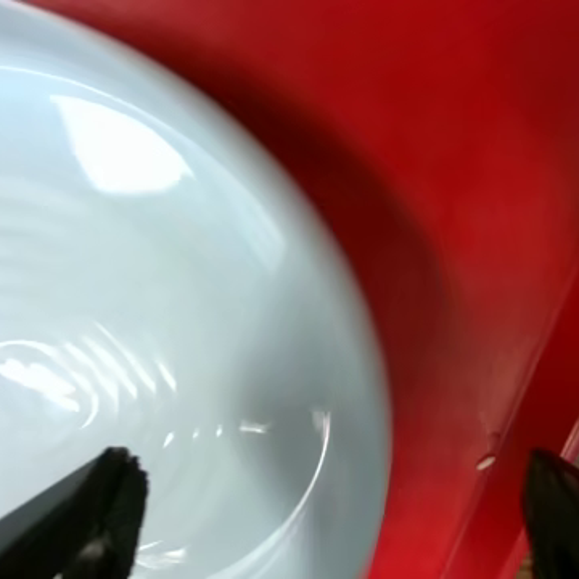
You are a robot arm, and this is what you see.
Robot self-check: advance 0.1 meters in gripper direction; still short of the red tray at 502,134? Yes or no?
No
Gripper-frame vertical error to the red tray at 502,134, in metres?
Up 0.051 meters
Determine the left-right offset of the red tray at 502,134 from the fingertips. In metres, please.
Right 0.042 meters
